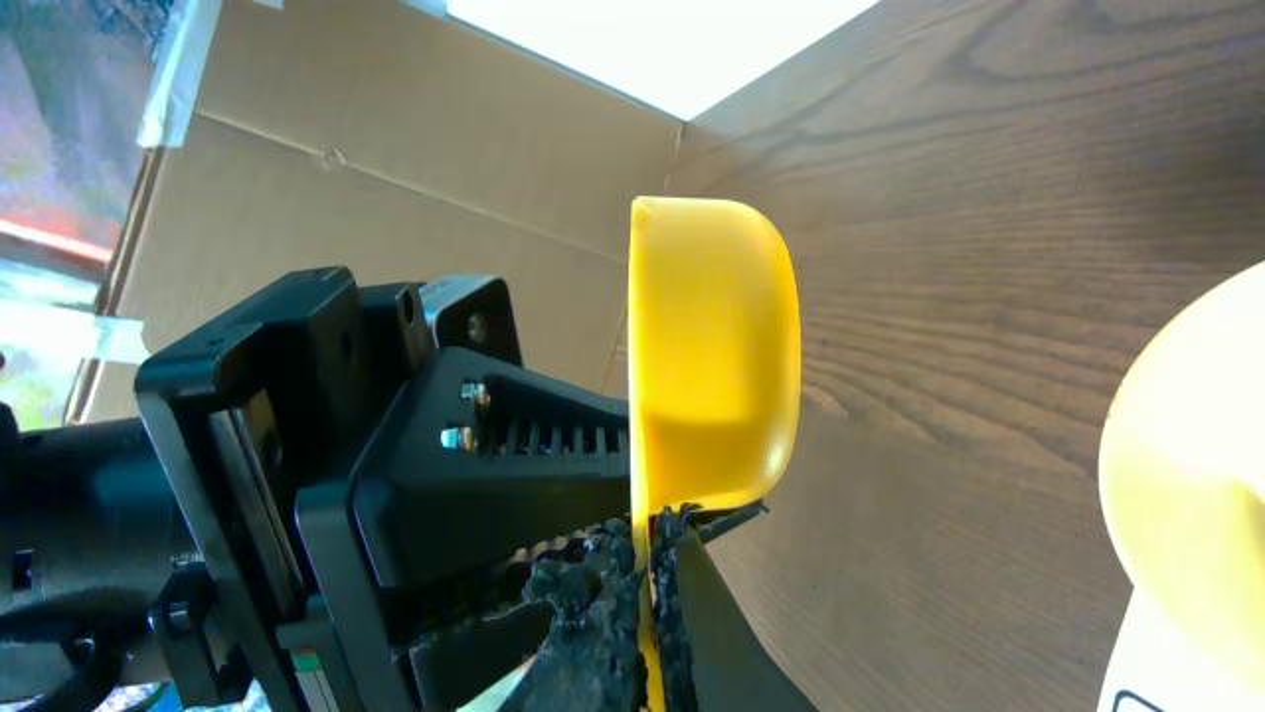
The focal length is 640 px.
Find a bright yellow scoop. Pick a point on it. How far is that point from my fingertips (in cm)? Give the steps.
Where the fingertips would meet: pixel (624, 588), depth: about 9.5 cm
Bright yellow scoop: pixel (714, 299), depth: about 9.9 cm
Ahead = object depth - fingertip depth = 9.9 - 9.5 = 0.4 cm
Right of the fingertips: about 1.4 cm
Down from the fingertips: about -4.3 cm
Distance = sqrt(ahead^2 + right^2 + down^2) = sqrt(0.4^2 + 1.4^2 + (-4.3)^2) = 4.5 cm
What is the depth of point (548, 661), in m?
0.064
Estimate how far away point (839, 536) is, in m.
0.403
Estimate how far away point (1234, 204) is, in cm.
25.5
